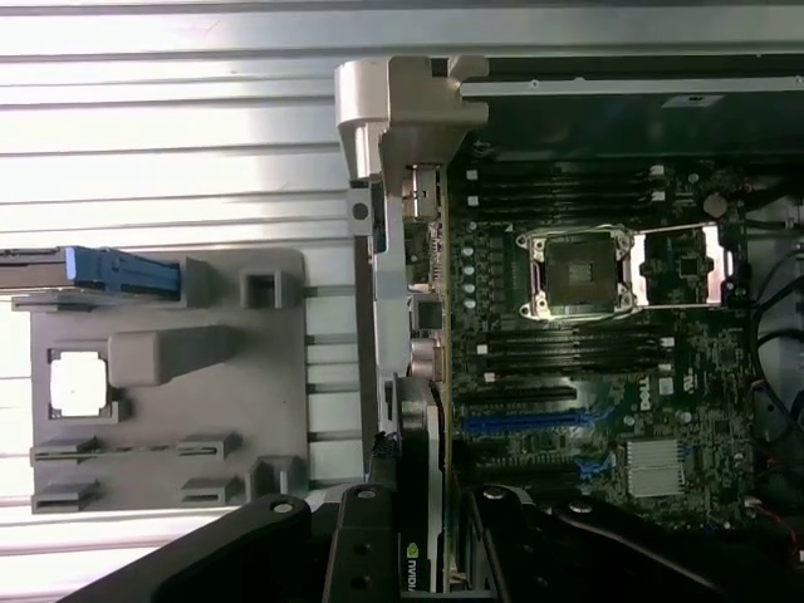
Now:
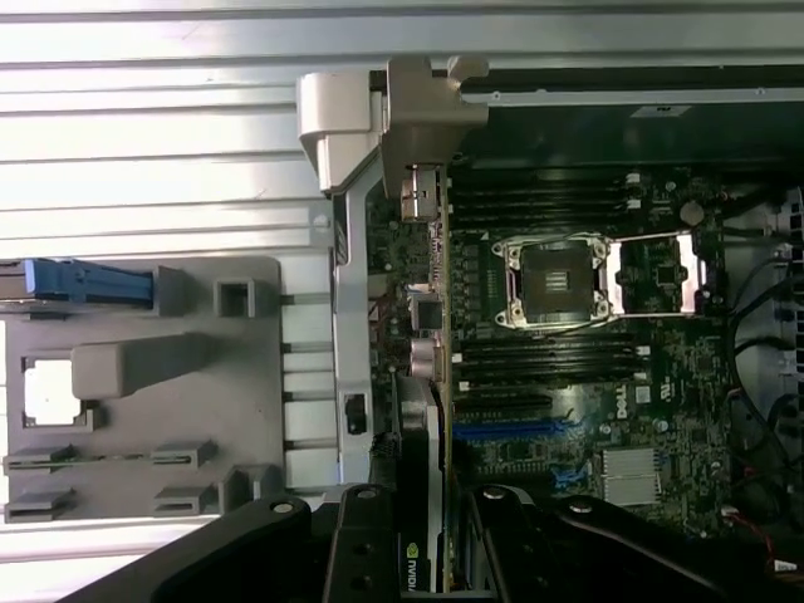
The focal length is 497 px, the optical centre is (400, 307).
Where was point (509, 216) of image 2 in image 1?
[533, 208]
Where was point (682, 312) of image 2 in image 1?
[708, 303]
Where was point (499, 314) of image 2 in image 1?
[523, 306]
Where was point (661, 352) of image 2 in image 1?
[684, 343]
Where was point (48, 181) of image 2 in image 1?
[73, 174]
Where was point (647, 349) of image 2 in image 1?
[671, 341]
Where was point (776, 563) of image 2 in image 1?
[801, 553]
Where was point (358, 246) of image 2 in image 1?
[396, 234]
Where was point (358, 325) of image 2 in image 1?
[397, 313]
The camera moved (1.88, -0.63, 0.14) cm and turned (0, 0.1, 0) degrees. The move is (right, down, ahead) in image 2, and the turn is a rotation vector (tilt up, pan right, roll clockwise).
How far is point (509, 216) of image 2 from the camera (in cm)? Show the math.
Same point in image 1: (533, 208)
Lens distortion: small
Without the rotation = (533, 208) rotated by (0, -0.1, 0) degrees = (532, 208)
Shift in x = 532 − 509 = 23 px
Pixels from centre = 532 − 400 = 132 px
Depth = (focal length × move right − pixels from centre × move ahead) / shift = (497 × 1.88 − 132 × 0.14) / 23 = (934.36 − 18.48) / 23 = 915.88 / 23 = 39.8 cm
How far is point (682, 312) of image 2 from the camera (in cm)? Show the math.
Same point in image 1: (708, 303)
Lens distortion: small
Without the rotation = (708, 303) rotated by (0, -0.1, 0) degrees = (707, 303)
Shift in x = 707 − 682 = 25 px
Pixels from centre = 707 − 400 = 307 px
Depth = (focal length × move right − pixels from centre × move ahead) / shift = (497 × 1.88 − 307 × 0.14) / 25 = (934.36 − 42.98) / 25 = 891.38 / 25 = 35.7 cm
